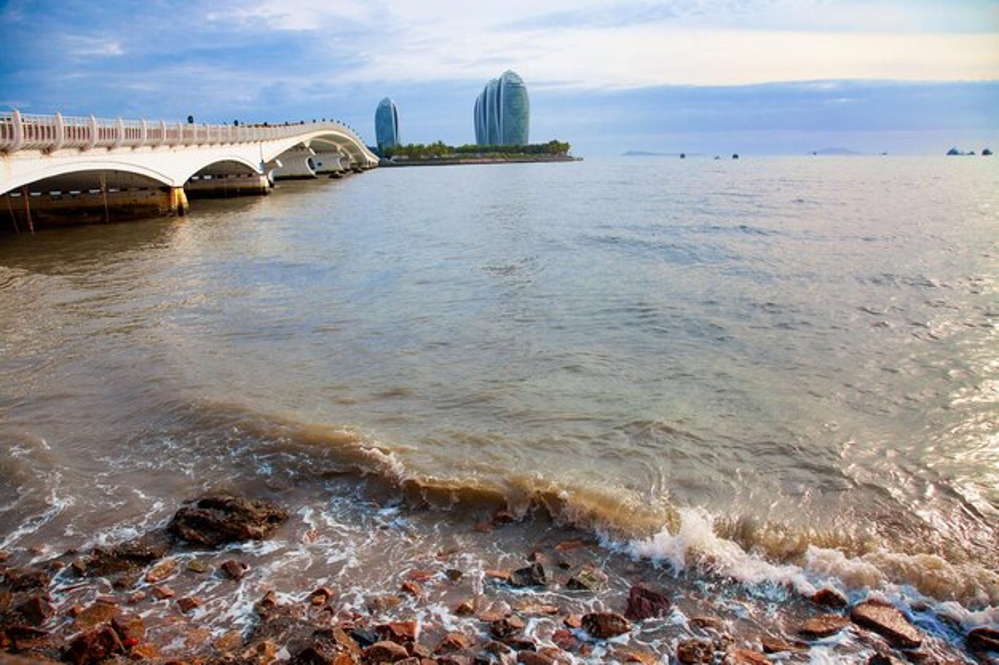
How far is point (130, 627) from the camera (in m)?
5.477
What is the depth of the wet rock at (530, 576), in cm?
621.7
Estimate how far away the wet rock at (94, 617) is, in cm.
567.6
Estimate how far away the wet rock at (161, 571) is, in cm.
639.3
